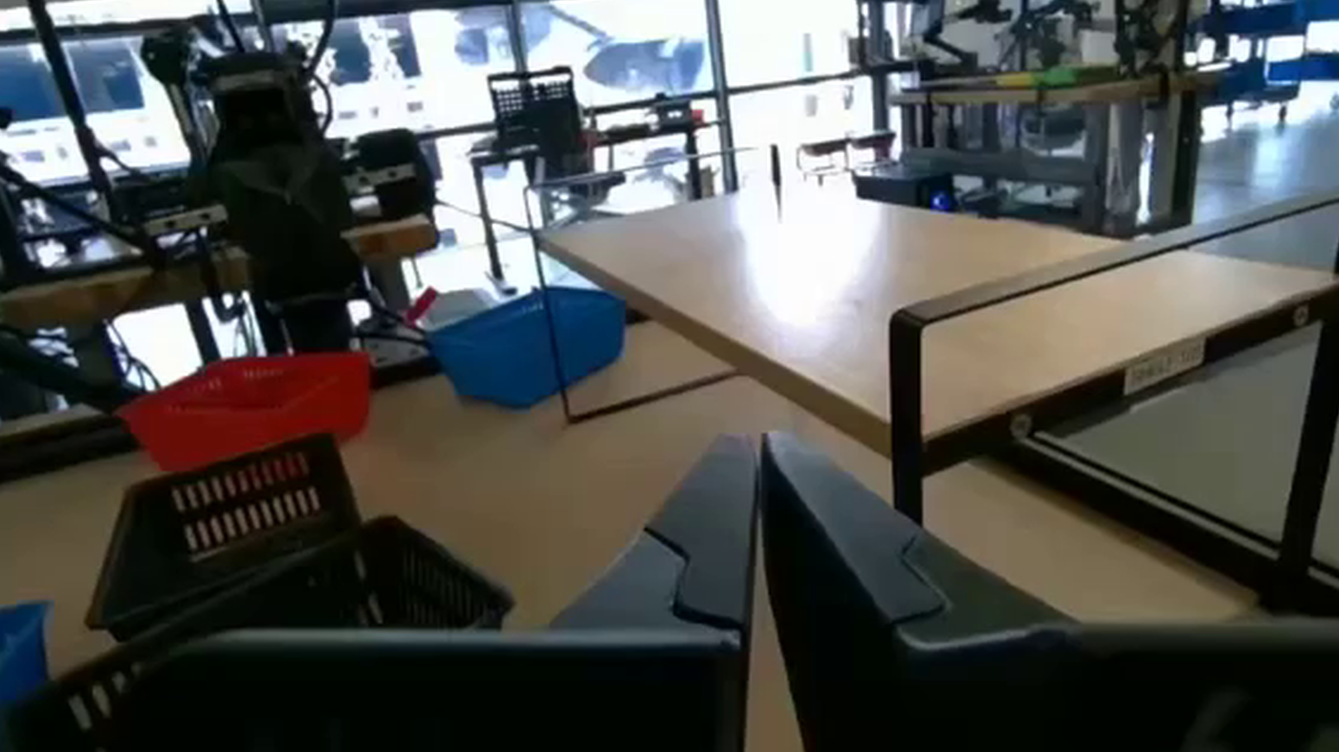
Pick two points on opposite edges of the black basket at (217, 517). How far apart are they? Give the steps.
Physical size ≈ 14.3 cm
Opposite edges: (101, 577), (340, 459)
Size in pixels = √((340 - 101)² + (577 - 459)²) = 267 px
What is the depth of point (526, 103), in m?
3.129
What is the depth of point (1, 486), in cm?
57.2
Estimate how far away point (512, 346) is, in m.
0.605
